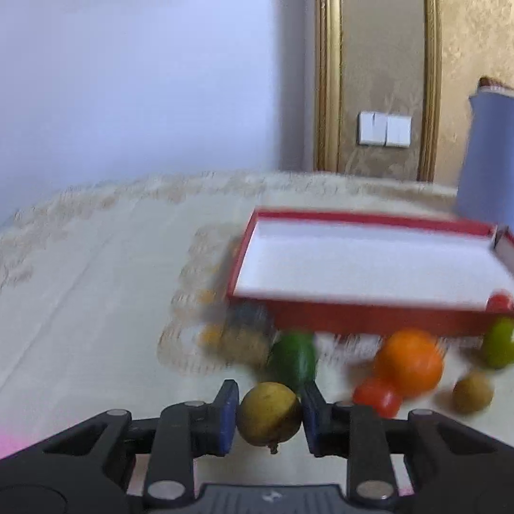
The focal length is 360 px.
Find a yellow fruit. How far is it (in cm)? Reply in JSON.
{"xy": [269, 418], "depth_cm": 12.3}
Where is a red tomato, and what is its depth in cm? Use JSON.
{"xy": [375, 393], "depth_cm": 18.0}
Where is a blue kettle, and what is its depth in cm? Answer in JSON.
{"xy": [502, 190], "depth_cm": 44.1}
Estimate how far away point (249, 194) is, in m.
0.56
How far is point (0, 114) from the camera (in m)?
0.68
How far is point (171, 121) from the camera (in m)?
0.85
